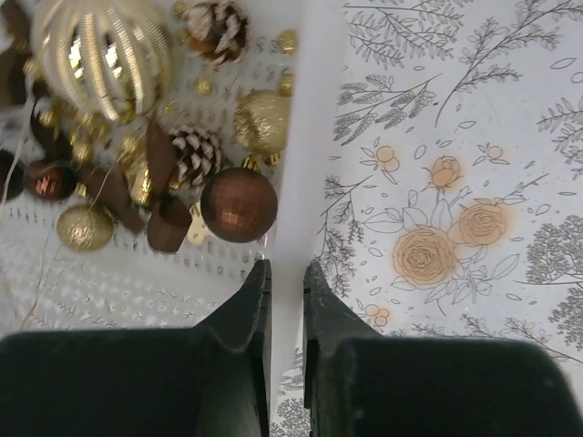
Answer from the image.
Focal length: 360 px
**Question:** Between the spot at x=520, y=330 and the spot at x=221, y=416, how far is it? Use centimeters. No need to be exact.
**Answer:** roughly 23 centimeters

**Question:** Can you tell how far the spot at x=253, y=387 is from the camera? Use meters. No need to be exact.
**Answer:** The depth is 0.09 meters.

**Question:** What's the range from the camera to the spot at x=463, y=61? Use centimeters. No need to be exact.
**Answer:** Approximately 21 centimeters.

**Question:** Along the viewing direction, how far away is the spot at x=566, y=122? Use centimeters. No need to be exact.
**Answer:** Maybe 20 centimeters.

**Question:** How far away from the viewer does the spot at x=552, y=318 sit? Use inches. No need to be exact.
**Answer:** Somewhere near 9 inches.

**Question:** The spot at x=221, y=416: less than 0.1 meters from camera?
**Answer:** Yep

